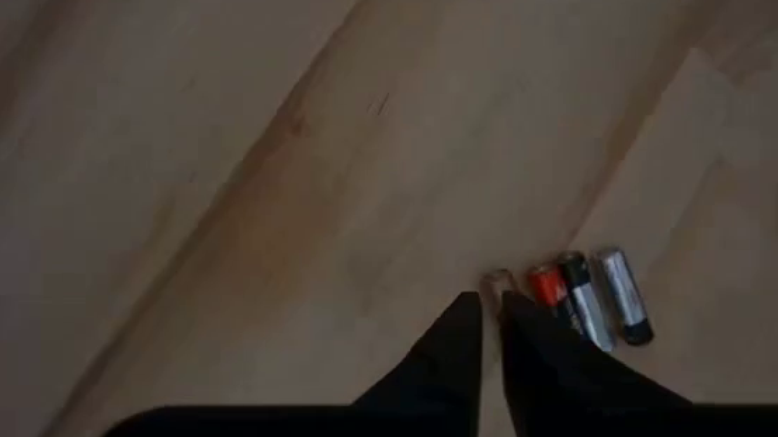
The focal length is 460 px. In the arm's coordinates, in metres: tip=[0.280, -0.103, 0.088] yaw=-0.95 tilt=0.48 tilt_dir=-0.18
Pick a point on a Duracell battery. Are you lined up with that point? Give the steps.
Duracell battery: at (546, 280)
Spot straight below the gripper: (397, 277)
Offset right in the picture: about 0.066 m
Offset up in the picture: about -0.003 m
Picture right, in the arm's axes = (cos(yaw), sin(yaw)) = (cos(-0.95), sin(-0.95)) = (0.582, -0.813)
Picture up, in the arm's axes = (-sin(yaw), cos(yaw)) = (0.813, 0.582)
Move = offset right * picture right + offset up * picture up = 0.066 * (0.582, -0.813) + (-0.003) * (0.813, 0.582) = (0.036, -0.055) m
Target = tip + move = (0.280, -0.103) + (0.036, -0.055) = (0.316, -0.158) m
Length of the move = sqrt(0.036^2 + (-0.055)^2) = 0.066 m
Lined up (within 0.02 m)? 0.066 >= 0.02, so no
